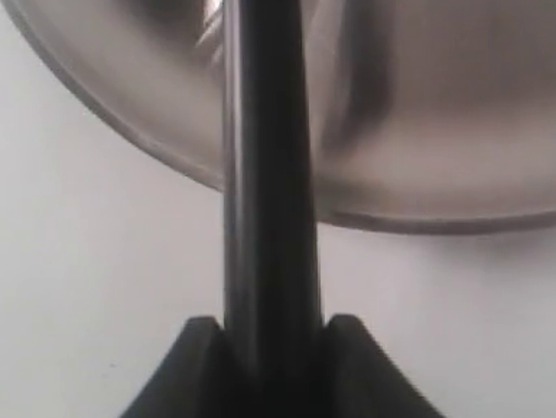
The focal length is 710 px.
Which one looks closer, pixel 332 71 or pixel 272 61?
pixel 272 61

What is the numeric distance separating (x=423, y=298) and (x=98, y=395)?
9.2cm

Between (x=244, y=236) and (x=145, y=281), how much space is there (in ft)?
0.299

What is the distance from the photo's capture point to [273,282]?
0.105 metres

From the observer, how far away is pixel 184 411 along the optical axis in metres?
0.091

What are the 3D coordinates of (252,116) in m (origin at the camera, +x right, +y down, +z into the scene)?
(-0.004, -0.015, 0.112)

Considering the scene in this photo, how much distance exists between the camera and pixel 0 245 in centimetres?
20.5

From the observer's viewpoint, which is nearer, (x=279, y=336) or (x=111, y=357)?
(x=279, y=336)

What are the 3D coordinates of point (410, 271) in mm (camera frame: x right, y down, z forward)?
(32, 15, 171)

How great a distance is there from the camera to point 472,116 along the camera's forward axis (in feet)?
0.535

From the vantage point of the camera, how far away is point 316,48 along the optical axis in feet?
0.567

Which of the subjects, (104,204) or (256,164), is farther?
(104,204)

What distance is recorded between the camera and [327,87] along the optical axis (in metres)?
0.172

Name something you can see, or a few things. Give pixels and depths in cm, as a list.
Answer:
- knife [265, 130]: 11.1 cm
- shiny steel plate [493, 60]: 16.2 cm

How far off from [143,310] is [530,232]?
0.100m

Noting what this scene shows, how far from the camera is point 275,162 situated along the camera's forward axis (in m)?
0.110

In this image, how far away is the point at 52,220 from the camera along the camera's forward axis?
0.200 metres

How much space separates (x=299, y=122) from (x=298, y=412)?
44mm
